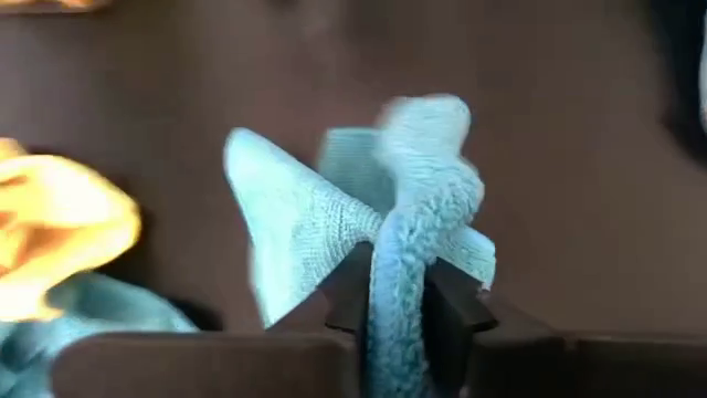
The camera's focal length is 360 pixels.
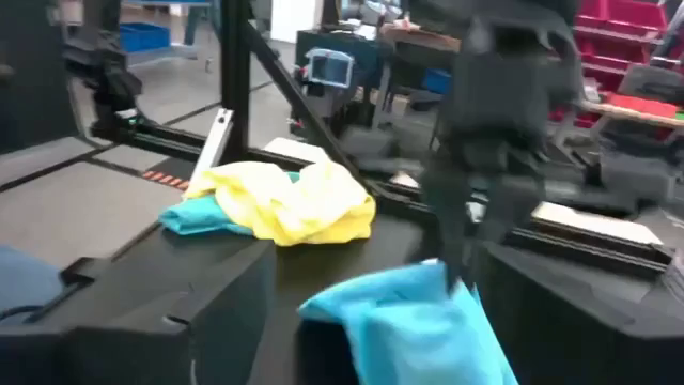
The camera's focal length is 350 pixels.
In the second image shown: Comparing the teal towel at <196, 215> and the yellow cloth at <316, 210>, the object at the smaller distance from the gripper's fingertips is the yellow cloth.
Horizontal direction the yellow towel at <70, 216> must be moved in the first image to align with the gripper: right.
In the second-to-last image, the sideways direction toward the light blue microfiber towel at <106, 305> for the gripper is left.
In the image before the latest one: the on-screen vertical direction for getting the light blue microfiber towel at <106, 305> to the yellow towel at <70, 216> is up
